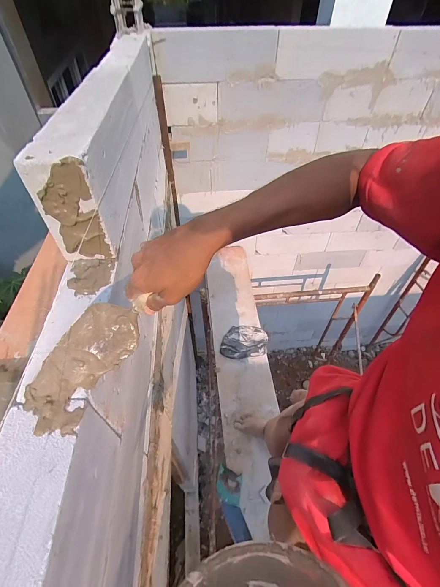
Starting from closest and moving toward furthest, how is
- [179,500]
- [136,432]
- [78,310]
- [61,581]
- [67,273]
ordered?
[61,581] < [78,310] < [67,273] < [136,432] < [179,500]

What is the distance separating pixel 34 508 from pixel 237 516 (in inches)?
47.35

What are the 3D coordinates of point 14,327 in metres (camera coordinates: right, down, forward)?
(-0.755, 0.125, 1.055)

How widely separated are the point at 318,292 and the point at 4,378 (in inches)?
71.77

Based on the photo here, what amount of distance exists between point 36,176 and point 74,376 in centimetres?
30.6

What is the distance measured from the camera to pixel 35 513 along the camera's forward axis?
0.31m

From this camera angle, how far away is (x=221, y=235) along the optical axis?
1.008 ft

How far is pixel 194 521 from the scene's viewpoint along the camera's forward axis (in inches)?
91.70

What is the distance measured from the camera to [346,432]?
1.378 ft

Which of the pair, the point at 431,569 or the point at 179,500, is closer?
the point at 431,569

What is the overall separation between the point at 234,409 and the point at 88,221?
1.23 m

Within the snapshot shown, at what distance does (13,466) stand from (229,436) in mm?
1174

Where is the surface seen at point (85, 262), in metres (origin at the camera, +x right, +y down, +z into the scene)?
(-0.264, -0.061, 0.560)

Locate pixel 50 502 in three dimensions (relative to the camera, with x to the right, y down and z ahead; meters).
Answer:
(-0.188, 0.232, 0.317)

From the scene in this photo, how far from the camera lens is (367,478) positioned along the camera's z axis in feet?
1.05

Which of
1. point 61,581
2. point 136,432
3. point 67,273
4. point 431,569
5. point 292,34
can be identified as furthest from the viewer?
point 292,34

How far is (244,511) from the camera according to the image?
120.0 cm

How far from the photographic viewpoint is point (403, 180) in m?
0.31

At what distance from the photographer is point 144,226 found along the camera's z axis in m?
0.87

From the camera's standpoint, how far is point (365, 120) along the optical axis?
73.52 inches

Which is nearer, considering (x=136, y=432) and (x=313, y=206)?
(x=313, y=206)

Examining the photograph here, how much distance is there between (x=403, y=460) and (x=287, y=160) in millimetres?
2033

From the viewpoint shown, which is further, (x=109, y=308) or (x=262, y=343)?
(x=262, y=343)
